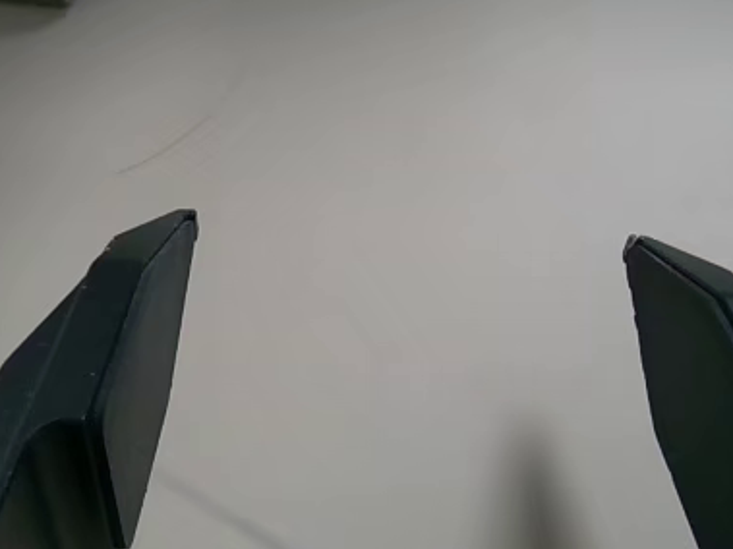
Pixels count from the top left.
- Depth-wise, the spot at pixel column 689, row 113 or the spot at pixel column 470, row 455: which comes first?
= spot at pixel column 470, row 455
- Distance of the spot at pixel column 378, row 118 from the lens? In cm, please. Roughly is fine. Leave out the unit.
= 18
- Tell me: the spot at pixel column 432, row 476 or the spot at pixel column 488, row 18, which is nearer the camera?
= spot at pixel column 432, row 476
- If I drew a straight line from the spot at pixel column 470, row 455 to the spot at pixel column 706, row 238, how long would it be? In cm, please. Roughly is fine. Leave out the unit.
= 7
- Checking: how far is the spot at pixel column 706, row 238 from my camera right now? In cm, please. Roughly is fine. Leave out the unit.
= 17
